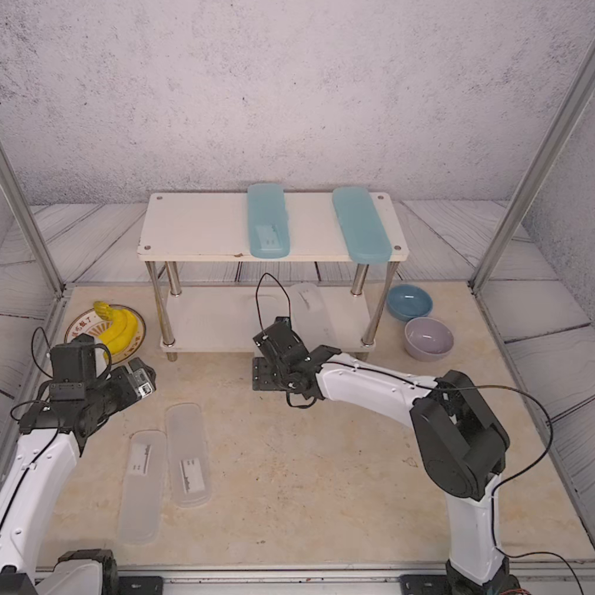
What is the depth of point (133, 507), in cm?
84.6
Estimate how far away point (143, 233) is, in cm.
85.6
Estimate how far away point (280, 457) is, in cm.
91.8
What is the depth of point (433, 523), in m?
0.833
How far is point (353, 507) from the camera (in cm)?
85.4
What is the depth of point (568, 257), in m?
0.933
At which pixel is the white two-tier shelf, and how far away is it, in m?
(209, 293), 1.127 m
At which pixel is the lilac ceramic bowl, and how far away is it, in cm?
(426, 339), 108.1 cm
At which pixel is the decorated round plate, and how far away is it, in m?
(87, 322), 1.145 m
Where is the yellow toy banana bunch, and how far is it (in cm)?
(119, 330), 106.5 cm
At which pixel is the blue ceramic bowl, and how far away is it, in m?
(406, 302), 1.169 m
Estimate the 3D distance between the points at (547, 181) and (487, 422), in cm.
73.6
